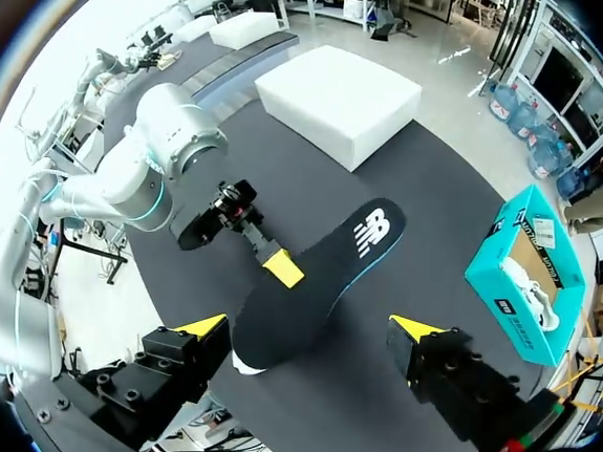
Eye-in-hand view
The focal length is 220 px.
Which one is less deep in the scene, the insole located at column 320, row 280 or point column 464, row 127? Should be the insole located at column 320, row 280.
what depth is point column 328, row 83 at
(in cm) Around 49 centimeters.
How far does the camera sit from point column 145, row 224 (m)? I'd say 0.29 meters.
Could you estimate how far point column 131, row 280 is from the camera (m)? Around 1.47 meters.
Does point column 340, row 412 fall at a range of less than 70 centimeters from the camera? Yes.
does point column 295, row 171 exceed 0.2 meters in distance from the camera Yes.
